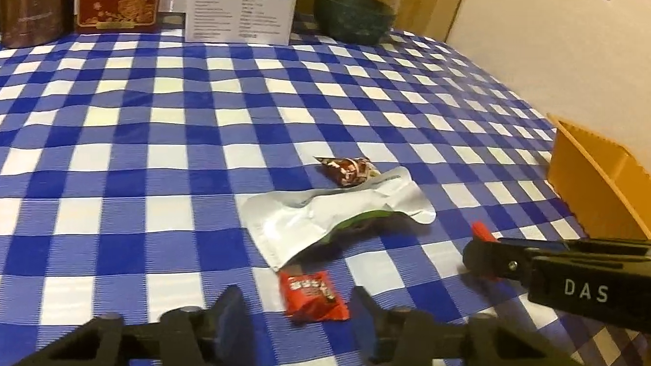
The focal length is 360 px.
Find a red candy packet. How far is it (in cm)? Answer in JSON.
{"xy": [309, 297], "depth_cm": 16.3}
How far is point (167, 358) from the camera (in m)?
0.073
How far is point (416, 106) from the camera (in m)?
0.383
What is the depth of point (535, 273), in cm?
12.7
